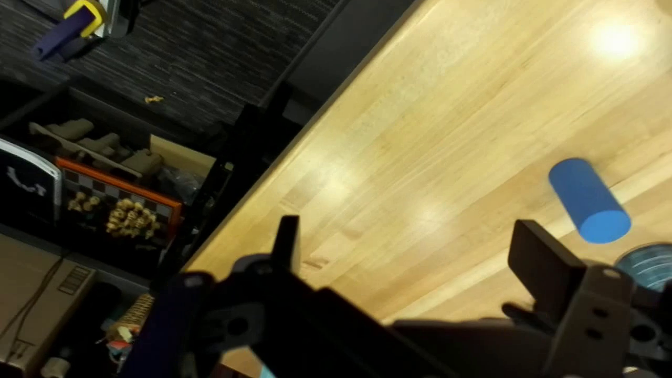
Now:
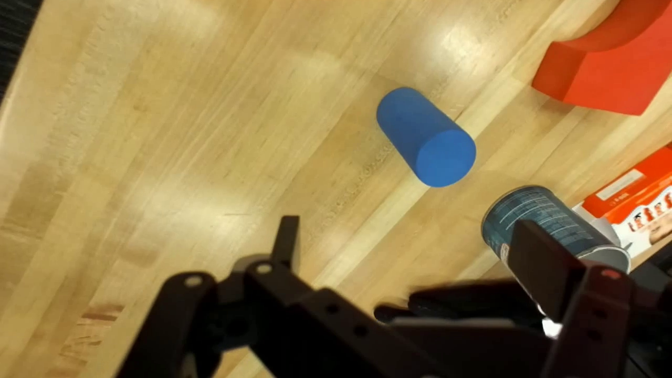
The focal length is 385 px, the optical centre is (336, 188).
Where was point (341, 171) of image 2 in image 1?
[508, 205]
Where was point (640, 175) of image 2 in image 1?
out of view
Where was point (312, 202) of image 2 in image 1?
[479, 222]
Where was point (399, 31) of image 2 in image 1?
[585, 121]
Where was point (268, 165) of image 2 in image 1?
[455, 193]
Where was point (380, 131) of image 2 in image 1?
[549, 184]
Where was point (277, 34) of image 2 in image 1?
[492, 114]
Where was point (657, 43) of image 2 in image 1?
out of view
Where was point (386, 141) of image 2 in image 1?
[550, 191]
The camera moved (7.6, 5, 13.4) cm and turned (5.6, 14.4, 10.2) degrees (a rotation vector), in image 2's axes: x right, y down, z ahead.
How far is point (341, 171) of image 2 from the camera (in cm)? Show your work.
Same point in image 1: (508, 205)
Lens distortion: small
Corrected for the turn = (508, 205) rotated by (-5.6, -14.4, -10.2) degrees = (406, 220)
Shift in x = 406 - 341 = 65 px
Pixels from centre = 406 - 336 = 70 px
Depth = (focal length · move right - pixels from centre · move ahead) / shift = (385 · 7.6 - 70 · 13.4) / 65 = (2926 - 938) / 65 = 1988 / 65 = 30.6 cm
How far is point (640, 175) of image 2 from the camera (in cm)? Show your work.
Same point in image 1: out of view, so can't triangulate
Depth ≈ 34.8 cm
